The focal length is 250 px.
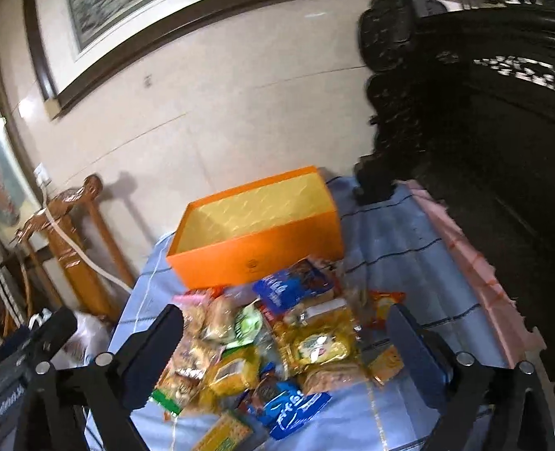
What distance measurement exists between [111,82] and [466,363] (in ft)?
2.64

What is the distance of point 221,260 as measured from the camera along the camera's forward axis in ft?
1.51

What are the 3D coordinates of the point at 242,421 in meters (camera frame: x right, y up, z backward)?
(-0.050, -0.264, -0.267)

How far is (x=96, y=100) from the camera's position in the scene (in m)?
0.52

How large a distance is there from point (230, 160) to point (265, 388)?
538 millimetres

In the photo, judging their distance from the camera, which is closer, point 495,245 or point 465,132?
point 495,245

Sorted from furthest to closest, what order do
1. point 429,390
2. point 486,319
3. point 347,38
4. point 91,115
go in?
point 91,115 > point 347,38 > point 486,319 > point 429,390

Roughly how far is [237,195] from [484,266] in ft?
1.87

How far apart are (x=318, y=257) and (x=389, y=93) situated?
37.9cm

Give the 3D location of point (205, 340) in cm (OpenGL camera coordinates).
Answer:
(-11.6, -18.3, -36.8)

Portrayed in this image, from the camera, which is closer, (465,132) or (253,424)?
(253,424)

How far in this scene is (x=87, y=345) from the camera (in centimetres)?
58.3

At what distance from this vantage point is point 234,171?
2.176 ft

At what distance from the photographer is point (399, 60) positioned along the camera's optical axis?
40.5 centimetres

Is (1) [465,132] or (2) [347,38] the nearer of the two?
(1) [465,132]

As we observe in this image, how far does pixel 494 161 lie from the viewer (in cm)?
29.0

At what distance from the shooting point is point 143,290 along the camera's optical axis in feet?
1.89

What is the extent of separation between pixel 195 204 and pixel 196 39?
0.42 m

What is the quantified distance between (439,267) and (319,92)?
462 millimetres

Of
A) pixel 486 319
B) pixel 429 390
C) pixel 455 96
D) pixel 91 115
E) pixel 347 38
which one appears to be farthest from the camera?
pixel 91 115

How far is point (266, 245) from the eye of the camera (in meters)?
0.45

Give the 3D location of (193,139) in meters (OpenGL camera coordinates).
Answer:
(-0.219, 0.224, -0.611)

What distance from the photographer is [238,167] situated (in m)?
0.66
